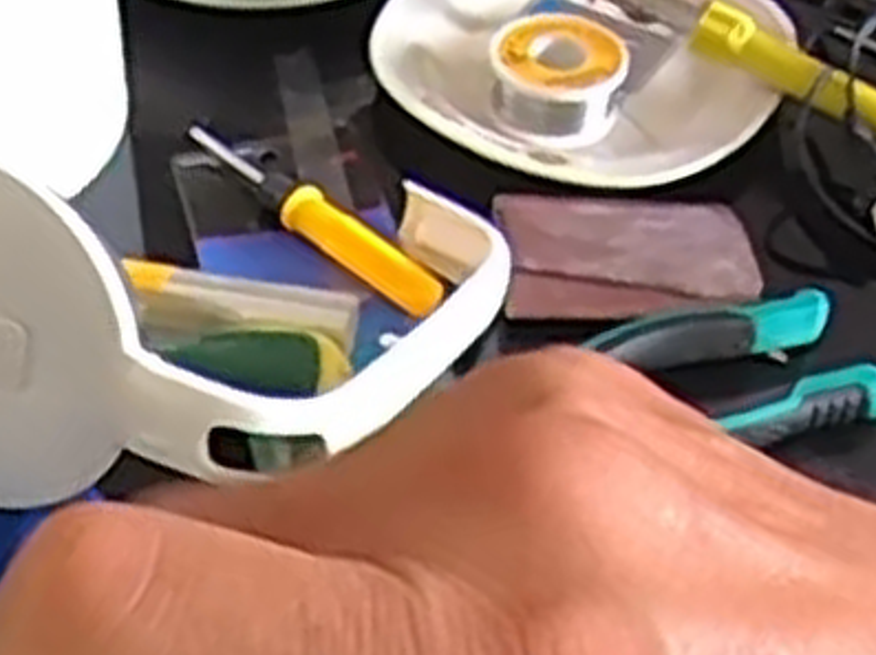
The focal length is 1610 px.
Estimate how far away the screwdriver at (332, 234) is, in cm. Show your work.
Edge pixels: (190, 129), (437, 309)
Actual size across the line of sight ≈ 11.6 cm
Size in the image = sqrt((437 - 190)^2 + (309 - 129)^2) = 306 px
Depth = focal length * actual size / size in the image = 1610 * 11.6 / 306 = 61.0 cm
